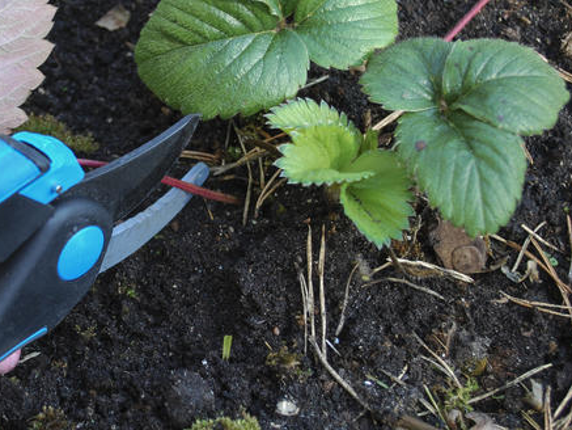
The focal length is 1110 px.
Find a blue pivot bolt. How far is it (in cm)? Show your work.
Location: (80, 253)
Edge pixels: (62, 278), (98, 227)
Size in pixels = √((98 − 62)² + (278 − 227)²) = 62 px
True size ≈ 2.0 cm
Depth = focal length × true size / size in pixels = 1110 × 2.0 / 62 = 35.8 cm
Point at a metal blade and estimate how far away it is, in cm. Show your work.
Location: (135, 171)
Edge pixels: (63, 198), (199, 118)
Size in pixels = √((199 − 63)² + (198 − 118)²) = 158 px
True size ≈ 5.2 cm
Depth = focal length × true size / size in pixels = 1110 × 5.2 / 158 = 36.5 cm
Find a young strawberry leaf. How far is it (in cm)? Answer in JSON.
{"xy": [258, 1], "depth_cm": 42.1}
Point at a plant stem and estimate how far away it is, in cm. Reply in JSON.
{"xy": [83, 161], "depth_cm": 40.2}
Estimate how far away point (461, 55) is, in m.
0.401
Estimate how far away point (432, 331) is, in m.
0.397
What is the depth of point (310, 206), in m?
0.417
